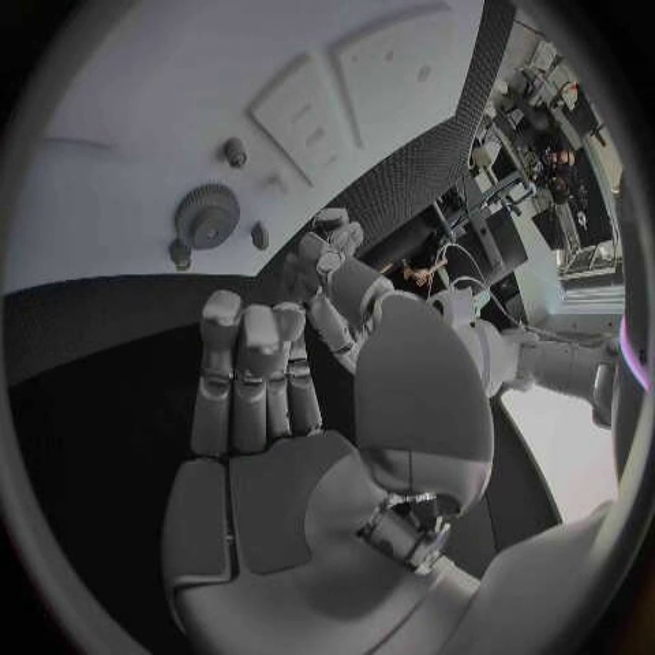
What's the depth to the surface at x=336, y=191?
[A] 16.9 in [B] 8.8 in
B
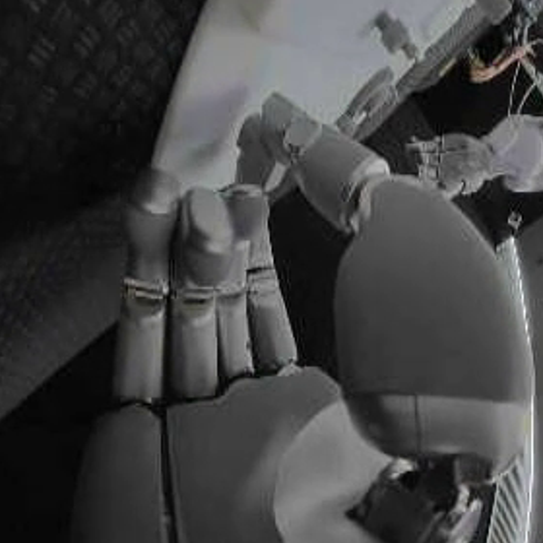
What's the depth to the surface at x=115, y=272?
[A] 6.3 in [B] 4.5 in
A
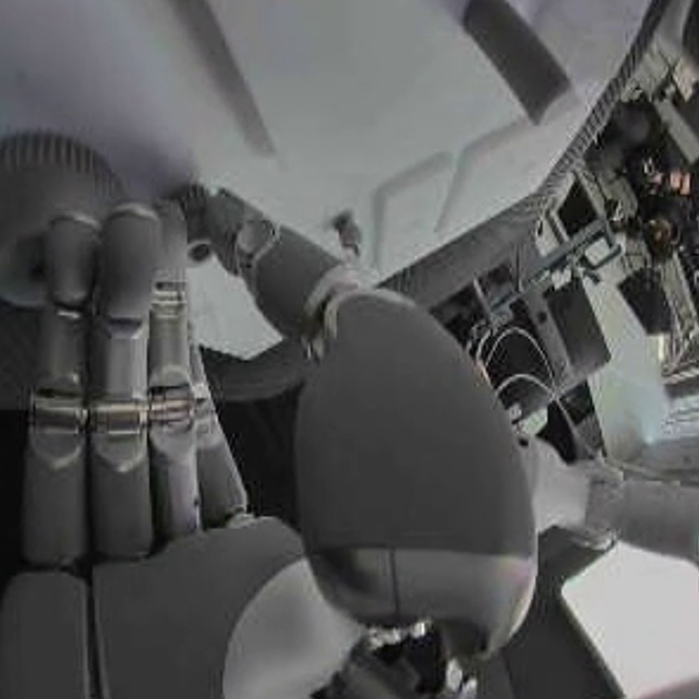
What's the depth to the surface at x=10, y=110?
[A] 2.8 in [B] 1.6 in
B
